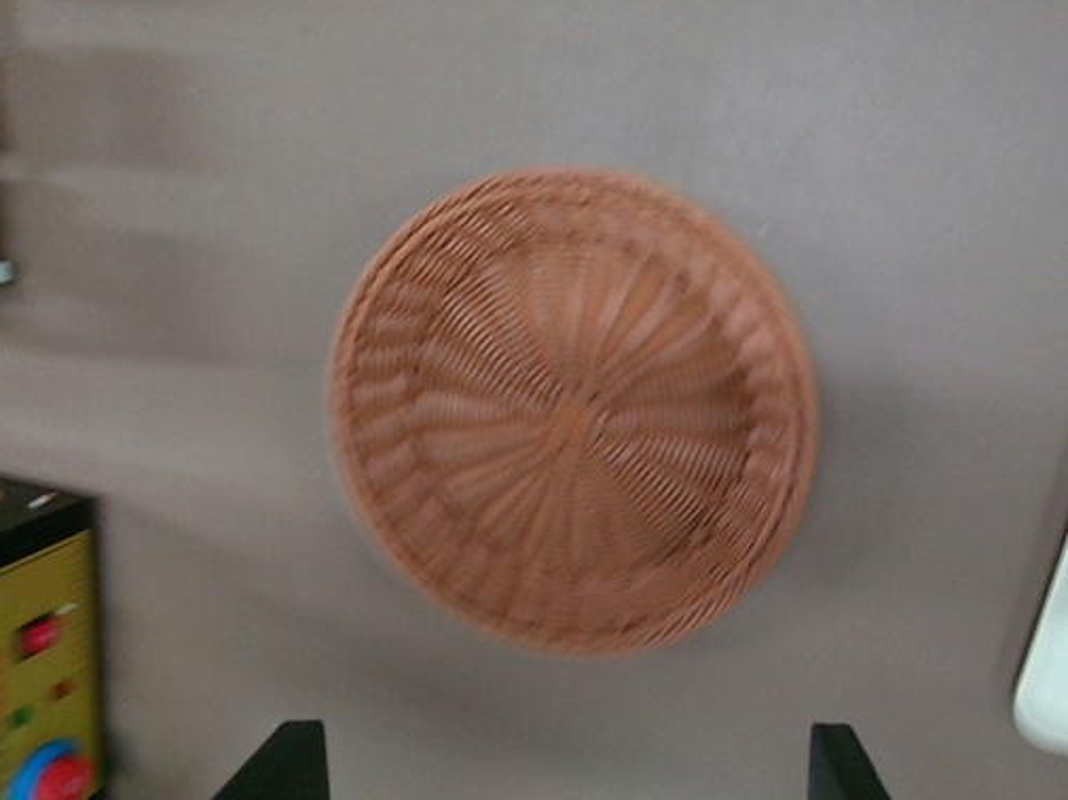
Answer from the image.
(1) Give me the width of the empty basket at [572, 409], please. Answer in centimeters. A rough figure will do. Leave out the unit.
Solution: 29
(2) Tell me how far into the scene the empty basket at [572, 409] sits, measured from the camera. Answer in centimeters. A rough figure will do. Leave out the unit.
Solution: 52
